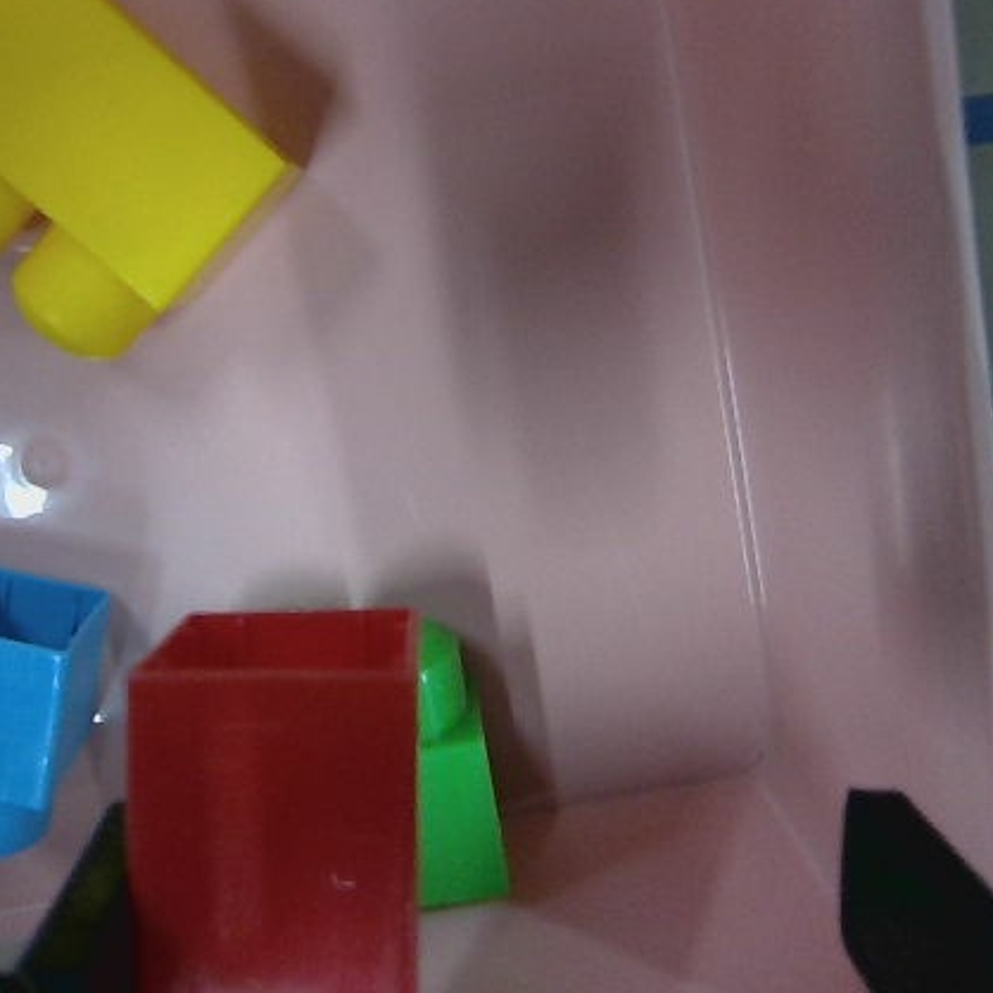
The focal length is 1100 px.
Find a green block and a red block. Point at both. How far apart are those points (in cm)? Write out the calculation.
Green block: at (464, 863), depth ≈ 23.5 cm
Red block: at (274, 720), depth ≈ 12.8 cm
Difference in the image plane ≈ 6.6 cm
Depth difference = 23.5 - 12.8 = 10.7 cm
Total distance = √(difference in the image plane² + depth difference²) = √(6.6² + 10.7²) = 12.6 cm
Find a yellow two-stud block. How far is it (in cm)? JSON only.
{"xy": [62, 115], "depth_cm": 20.5}
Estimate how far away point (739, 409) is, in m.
0.242
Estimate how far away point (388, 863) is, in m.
0.128
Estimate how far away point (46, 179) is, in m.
0.207
